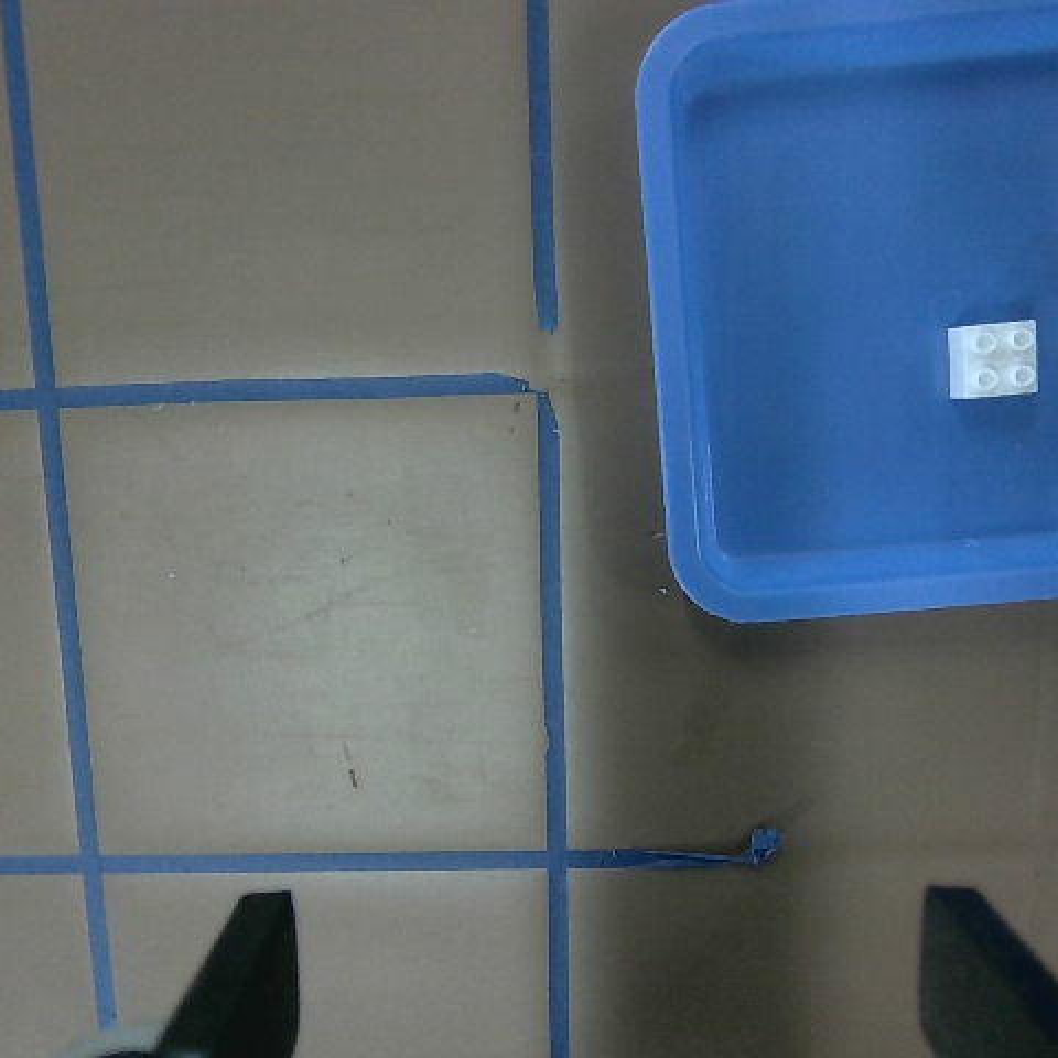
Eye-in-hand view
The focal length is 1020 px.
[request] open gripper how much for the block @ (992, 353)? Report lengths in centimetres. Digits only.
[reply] 3.7
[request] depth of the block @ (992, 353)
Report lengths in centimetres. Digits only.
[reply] 45.0
